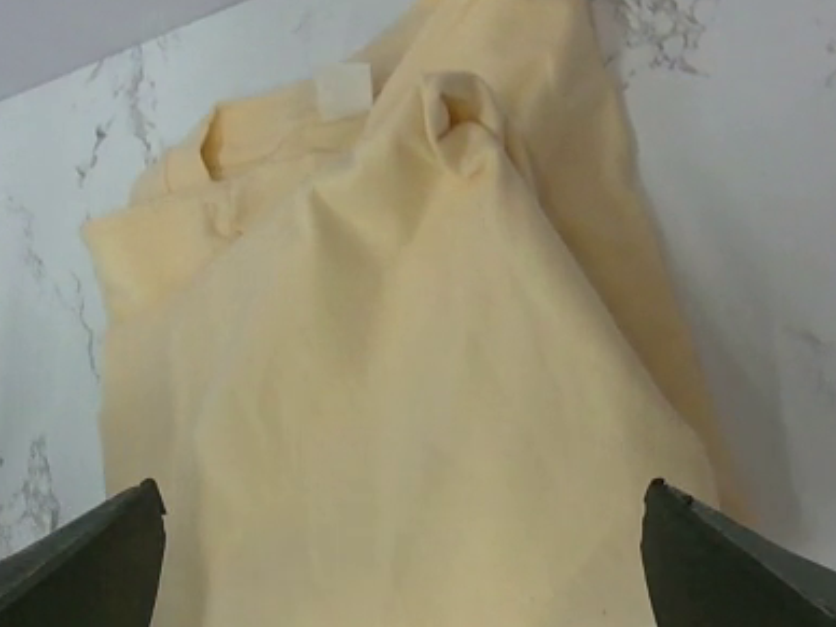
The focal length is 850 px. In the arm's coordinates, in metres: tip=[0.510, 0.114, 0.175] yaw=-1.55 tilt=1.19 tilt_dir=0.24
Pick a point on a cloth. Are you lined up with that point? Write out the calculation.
Cloth: pixel (388, 319)
Spot straight below the gripper: (597, 553)
Offset right in the image: about -0.069 m
Offset up in the image: about 0.084 m
Image right, in the arm's axes = (cos(yaw), sin(yaw)) = (cos(-1.55), sin(-1.55)) = (0.021, -1.000)
Image up, in the arm's axes = (-sin(yaw), cos(yaw)) = (1.000, 0.021)
Move = offset right * image right + offset up * image up = -0.069 * (0.021, -1.000) + 0.084 * (1.000, 0.021) = (0.083, 0.071) m
New position = tip + move = (0.510, 0.114) + (0.083, 0.071) = (0.593, 0.185) m
Length of the move = sqrt(0.083^2 + 0.071^2) = 0.109 m
Lined up (within 0.02 m)? 0.109 >= 0.02, so no
